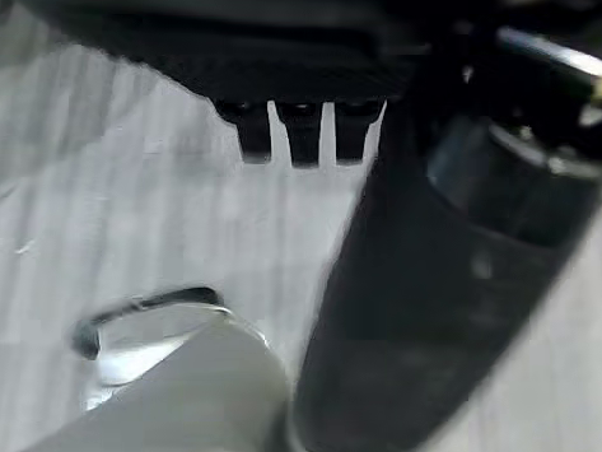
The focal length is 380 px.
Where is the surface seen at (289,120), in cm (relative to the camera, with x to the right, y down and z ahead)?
(-0.3, -3.3, 11.8)

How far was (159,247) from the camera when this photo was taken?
2.112 feet

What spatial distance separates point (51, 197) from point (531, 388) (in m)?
0.841

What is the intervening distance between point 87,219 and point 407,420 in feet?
2.250

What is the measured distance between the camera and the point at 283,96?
0.226 ft

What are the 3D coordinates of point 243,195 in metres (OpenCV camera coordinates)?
(-0.098, -0.054, 0.673)

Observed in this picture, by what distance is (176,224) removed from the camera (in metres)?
0.655

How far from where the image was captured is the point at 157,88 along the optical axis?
71.6cm

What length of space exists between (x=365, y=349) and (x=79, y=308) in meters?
0.659

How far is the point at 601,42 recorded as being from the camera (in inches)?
1.73

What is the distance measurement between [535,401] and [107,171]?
800 mm

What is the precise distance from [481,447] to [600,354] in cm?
26.5

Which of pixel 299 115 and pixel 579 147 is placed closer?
pixel 579 147

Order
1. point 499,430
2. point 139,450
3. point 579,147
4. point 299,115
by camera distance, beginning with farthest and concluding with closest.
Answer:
point 499,430
point 139,450
point 299,115
point 579,147

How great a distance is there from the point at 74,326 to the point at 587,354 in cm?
82.7

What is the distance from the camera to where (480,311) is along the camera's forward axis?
0.052 meters

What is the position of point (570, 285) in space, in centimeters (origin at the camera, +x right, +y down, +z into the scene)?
(47.9, 10.6, 66.4)

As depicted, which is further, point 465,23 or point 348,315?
point 348,315

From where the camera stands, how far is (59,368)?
23.42 inches

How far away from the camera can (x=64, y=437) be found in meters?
0.187

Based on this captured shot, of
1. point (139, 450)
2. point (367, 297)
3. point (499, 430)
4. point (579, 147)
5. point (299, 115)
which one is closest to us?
point (579, 147)

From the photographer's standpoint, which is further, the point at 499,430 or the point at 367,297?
the point at 499,430

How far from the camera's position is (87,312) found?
61.5cm
